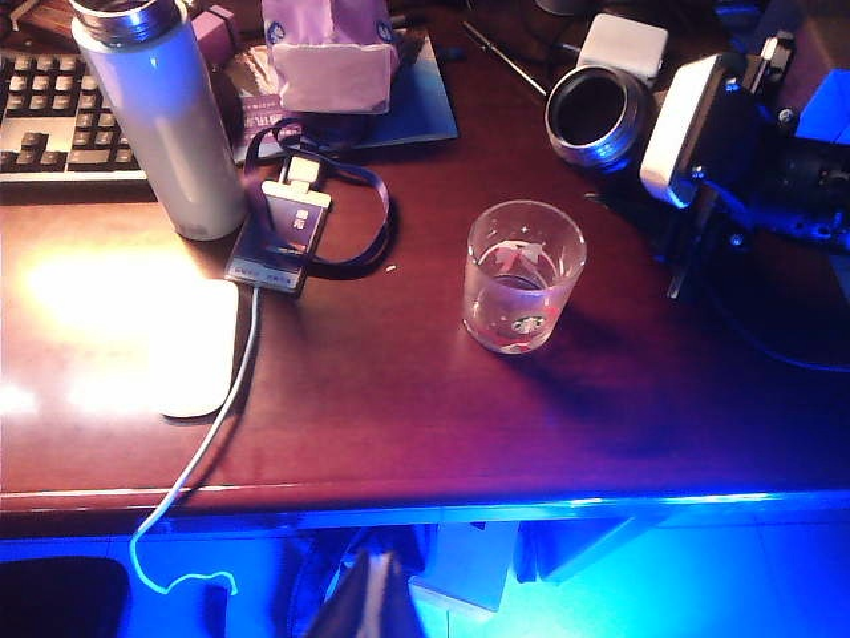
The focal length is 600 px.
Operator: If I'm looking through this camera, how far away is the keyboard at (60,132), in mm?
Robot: ~523 millimetres
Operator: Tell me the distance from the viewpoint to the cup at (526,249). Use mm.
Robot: ~439 millimetres
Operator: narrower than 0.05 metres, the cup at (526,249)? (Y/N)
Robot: N
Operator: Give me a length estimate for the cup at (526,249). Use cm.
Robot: ~11.2 centimetres
